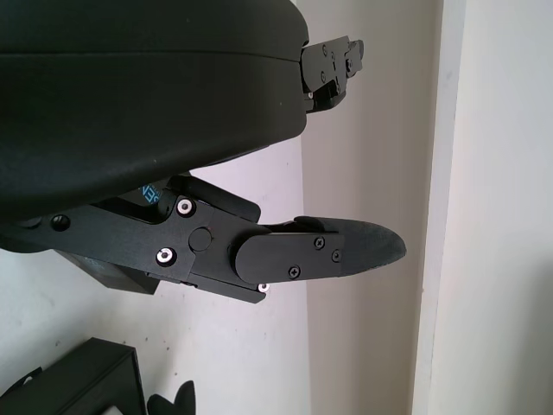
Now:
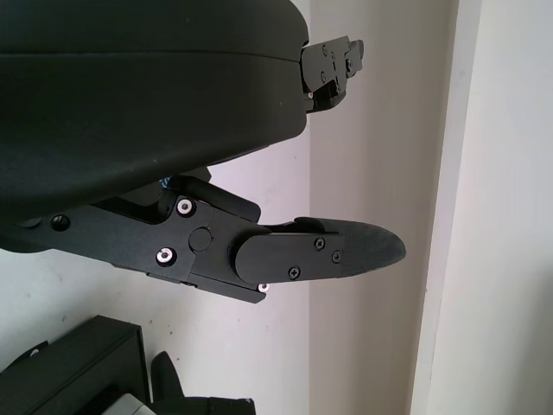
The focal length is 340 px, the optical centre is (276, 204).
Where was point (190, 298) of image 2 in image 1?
[186, 313]
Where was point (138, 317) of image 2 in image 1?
[133, 336]
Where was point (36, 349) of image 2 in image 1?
[30, 377]
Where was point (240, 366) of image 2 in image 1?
[240, 375]
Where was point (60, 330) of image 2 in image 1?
[53, 356]
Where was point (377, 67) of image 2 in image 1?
[366, 71]
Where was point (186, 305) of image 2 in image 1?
[182, 320]
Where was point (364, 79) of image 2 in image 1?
[358, 82]
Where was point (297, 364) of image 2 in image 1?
[297, 368]
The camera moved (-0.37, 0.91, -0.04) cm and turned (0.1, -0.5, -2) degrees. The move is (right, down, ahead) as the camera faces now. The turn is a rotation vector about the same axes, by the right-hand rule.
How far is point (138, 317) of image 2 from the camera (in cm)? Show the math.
Same point in image 1: (133, 336)
Lens distortion: small
Corrected for the turn = (133, 336) rotated by (-0.1, 0.5, 2) degrees = (132, 331)
Shift in y = 331 − 317 = 14 px
Pixels from centre = 331 − 204 = 127 px
Depth = (focal length × move down − pixels from centre × move ahead) ÷ shift = (340 × 0.91 − 127 × (-0.04)) ÷ 14 = (309.4 − (-5.08)) ÷ 14 = 314.48 ÷ 14 = 22.5 cm
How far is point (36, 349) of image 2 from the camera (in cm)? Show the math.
Same point in image 1: (30, 377)
Lens distortion: small
Corrected for the turn = (30, 377) rotated by (-0.1, 0.5, 2) degrees = (28, 368)
Shift in y = 368 − 349 = 19 px
Pixels from centre = 368 − 204 = 164 px
Depth = (focal length × move down − pixels from centre × move ahead) ÷ shift = (340 × 0.91 − 164 × (-0.04)) ÷ 19 = (309.4 − (-6.56)) ÷ 19 = 315.96 ÷ 19 = 16.6 cm
